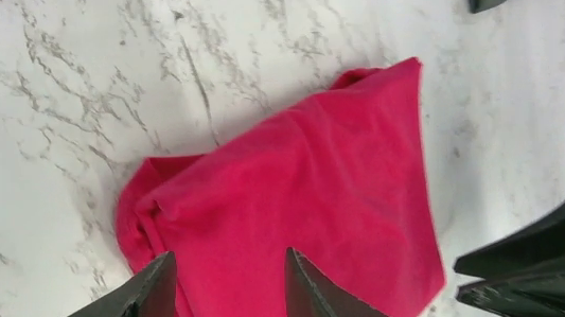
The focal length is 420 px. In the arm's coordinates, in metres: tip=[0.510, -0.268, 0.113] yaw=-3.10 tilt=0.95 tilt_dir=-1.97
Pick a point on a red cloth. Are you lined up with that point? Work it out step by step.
Red cloth: at (324, 179)
Spot straight below the gripper: (158, 241)
Gap right in the picture ~ 0.109 m
Gap up in the picture ~ 0.031 m
Picture right, in the arm's axes = (cos(yaw), sin(yaw)) = (cos(-3.10), sin(-3.10)) = (-0.999, -0.042)
Picture up, in the arm's axes = (-sin(yaw), cos(yaw)) = (0.042, -0.999)
Move = gap right * picture right + gap up * picture up = 0.109 * (-0.999, -0.042) + 0.031 * (0.042, -0.999) = (-0.108, -0.036) m
Goal = tip + move = (0.510, -0.268) + (-0.108, -0.036) = (0.402, -0.304) m
Distance to move = sqrt((-0.108)**2 + (-0.036)**2) = 0.114 m
Lined up (within 0.02 m)? 0.114 >= 0.02, so no
